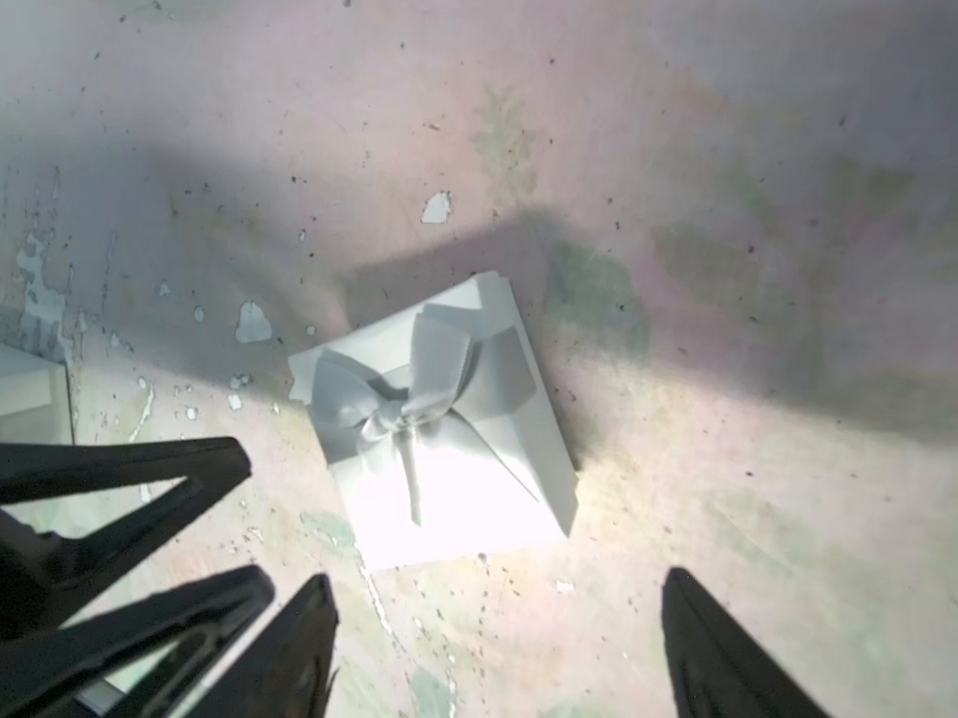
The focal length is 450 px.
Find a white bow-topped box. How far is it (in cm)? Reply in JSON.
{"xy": [422, 393], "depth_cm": 12.5}
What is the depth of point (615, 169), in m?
0.135
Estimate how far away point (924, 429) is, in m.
0.119
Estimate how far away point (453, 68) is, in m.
0.147
